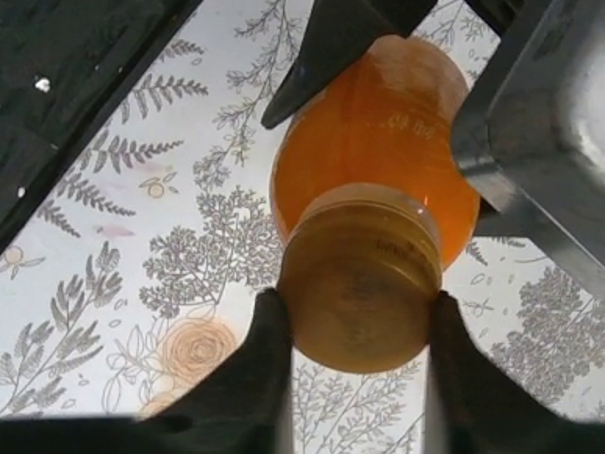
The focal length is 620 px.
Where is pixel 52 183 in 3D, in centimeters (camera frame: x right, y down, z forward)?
(-12.1, -2.1, 31.4)

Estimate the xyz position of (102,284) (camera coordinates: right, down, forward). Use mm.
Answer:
(-100, 29, 324)

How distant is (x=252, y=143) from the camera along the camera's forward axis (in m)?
0.328

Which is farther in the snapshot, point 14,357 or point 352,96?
point 14,357

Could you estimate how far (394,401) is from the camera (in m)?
0.370

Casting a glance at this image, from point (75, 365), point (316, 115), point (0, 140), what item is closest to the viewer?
point (316, 115)

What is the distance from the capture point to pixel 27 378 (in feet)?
1.062

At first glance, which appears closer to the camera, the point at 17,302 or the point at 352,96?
the point at 352,96

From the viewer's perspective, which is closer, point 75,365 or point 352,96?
point 352,96

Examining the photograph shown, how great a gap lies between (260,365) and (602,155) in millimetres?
61

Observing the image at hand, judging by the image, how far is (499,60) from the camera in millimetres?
87

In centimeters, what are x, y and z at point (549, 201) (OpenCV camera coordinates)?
(3.2, -0.3, 7.6)

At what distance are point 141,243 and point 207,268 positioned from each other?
0.035m

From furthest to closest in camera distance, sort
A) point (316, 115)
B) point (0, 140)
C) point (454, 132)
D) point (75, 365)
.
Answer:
point (75, 365) → point (0, 140) → point (316, 115) → point (454, 132)

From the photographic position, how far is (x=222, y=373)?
98 millimetres

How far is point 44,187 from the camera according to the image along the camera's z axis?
12.36 inches

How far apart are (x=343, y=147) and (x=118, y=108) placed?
0.184m

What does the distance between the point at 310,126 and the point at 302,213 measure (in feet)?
0.095

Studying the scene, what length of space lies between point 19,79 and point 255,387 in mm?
264

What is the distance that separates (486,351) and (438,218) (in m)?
0.246

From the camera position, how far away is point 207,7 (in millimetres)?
313

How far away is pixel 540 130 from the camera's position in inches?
2.67

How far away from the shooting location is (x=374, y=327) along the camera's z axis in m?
0.139
